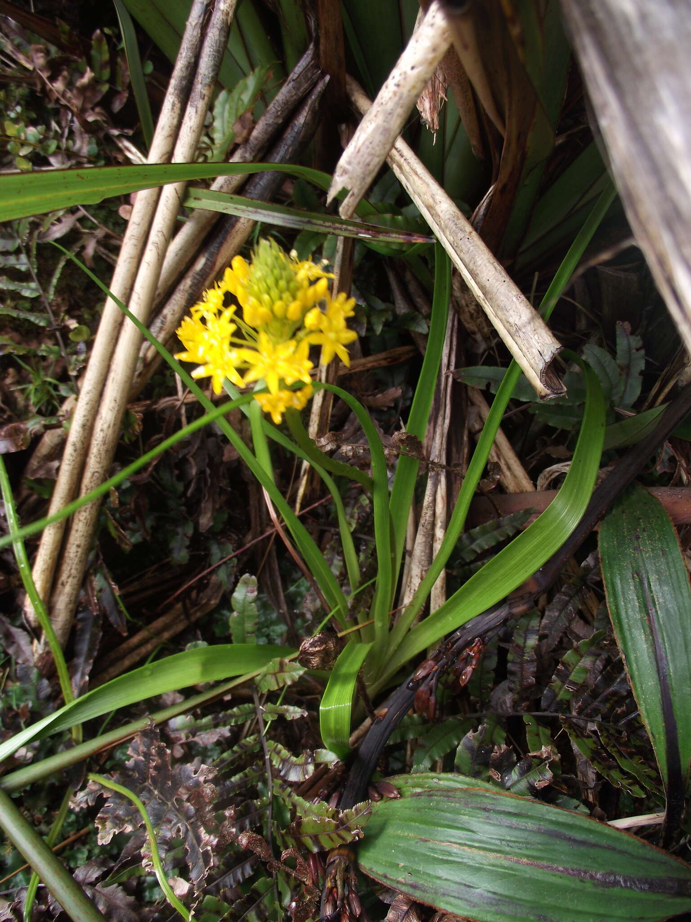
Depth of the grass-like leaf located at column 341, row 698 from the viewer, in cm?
Roughly 16.0 cm.
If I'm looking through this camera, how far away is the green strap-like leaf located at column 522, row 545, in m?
Roughly 0.166 m.
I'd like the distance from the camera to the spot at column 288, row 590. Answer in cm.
Roughly 22.6 cm.
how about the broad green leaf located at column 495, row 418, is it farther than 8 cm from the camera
Yes.
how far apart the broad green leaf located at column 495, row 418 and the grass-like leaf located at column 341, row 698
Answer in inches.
Roughly 3.4 in.
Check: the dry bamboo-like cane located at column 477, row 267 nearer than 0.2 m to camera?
Yes.
